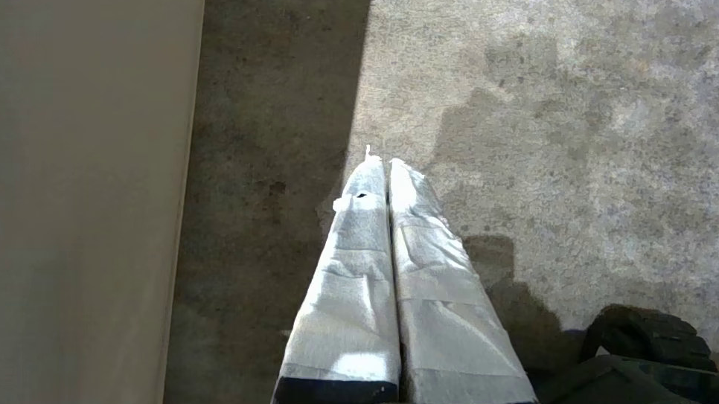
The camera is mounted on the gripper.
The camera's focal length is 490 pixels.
Tell me the distance from the viewpoint to pixel x=679, y=258. Report lengths in cm.
Answer:
57 centimeters
What's the camera depth reading for pixel x=467, y=106? Report lengths in cm.
Answer:
53 centimeters
Say the depth of pixel x=484, y=3. Report lengths in cm.
Answer:
52 centimeters
What's the depth to pixel x=216, y=325? Report lengths in cm.
Answer:
57 centimeters
Tell me how far into the scene pixel x=542, y=208 sits, measured from the camera. Report lengths in cm.
Answer:
56 centimeters
